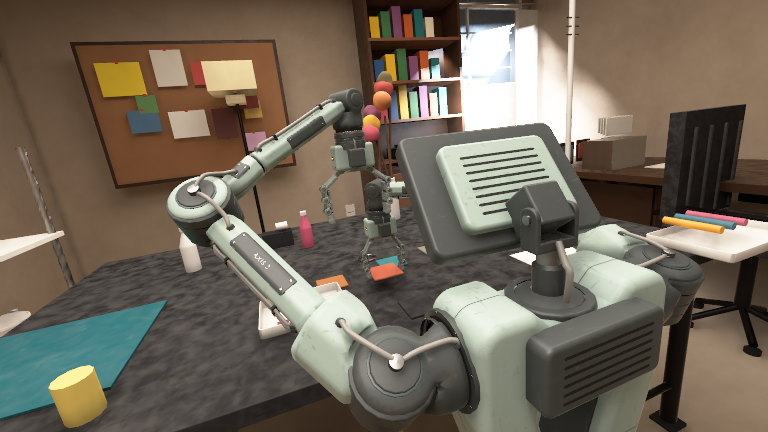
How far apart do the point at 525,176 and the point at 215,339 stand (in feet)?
2.562

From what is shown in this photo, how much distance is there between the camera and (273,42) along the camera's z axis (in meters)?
2.906

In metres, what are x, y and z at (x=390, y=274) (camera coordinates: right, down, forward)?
(0.019, 0.168, 0.924)

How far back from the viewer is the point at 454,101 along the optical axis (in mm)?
3396

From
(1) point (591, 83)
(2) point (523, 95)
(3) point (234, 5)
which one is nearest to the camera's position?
(3) point (234, 5)

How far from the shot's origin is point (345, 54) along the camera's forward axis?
336.3cm

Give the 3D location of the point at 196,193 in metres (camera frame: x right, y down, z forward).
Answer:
(-0.256, -0.031, 0.438)

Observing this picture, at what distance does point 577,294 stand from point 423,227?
0.657ft

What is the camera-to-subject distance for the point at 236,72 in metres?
2.358

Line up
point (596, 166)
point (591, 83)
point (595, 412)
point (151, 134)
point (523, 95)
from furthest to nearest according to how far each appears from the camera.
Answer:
point (523, 95), point (591, 83), point (151, 134), point (596, 166), point (595, 412)

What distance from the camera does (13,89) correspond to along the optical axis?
2562 mm

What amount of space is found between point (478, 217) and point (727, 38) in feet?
11.340

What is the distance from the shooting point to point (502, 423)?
338 mm

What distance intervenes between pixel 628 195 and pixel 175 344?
2883mm

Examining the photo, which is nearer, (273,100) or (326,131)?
(273,100)

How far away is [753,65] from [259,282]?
141.95 inches

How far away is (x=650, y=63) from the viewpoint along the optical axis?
2.909 meters

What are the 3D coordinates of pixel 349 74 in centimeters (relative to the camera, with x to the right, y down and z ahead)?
(-36.7, -150.6, 341.6)

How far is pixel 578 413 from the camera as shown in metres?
0.439

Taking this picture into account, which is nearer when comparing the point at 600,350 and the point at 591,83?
the point at 600,350

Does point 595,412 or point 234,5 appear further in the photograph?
point 234,5

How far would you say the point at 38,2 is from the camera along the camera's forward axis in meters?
2.520

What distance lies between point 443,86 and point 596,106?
165.1 cm
